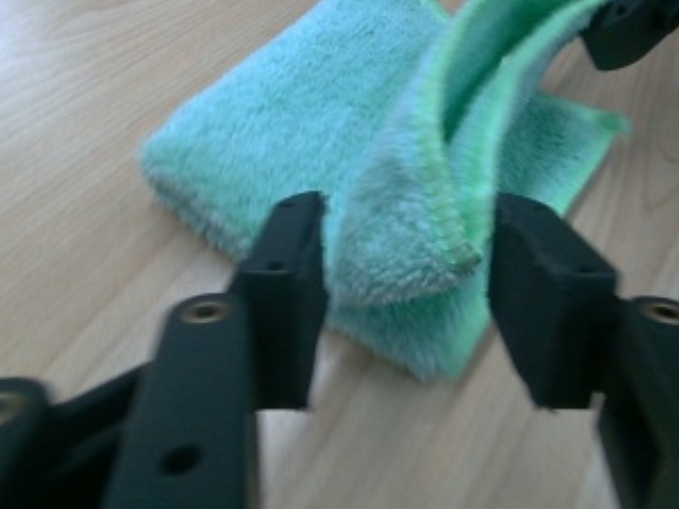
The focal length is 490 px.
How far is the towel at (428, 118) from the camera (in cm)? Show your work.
True span ≈ 11.6 cm
Endpoints: (292, 26), (567, 212)
Span in the image = √((567 - 292)² + (212 - 26)²) = 332 px
Depth = focal length × true span / span in the image = 490 × 11.6 / 332 = 17.1 cm
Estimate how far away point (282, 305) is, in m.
0.077
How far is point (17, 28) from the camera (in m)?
0.198
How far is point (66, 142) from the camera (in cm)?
17.3
